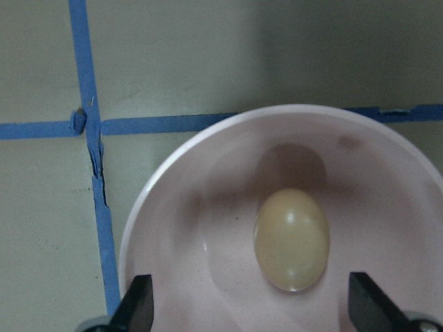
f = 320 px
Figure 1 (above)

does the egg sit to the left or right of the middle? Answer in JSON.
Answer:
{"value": "right"}
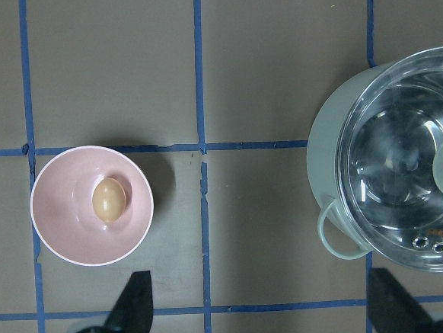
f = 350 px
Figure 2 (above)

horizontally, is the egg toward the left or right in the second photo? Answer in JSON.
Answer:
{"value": "left"}
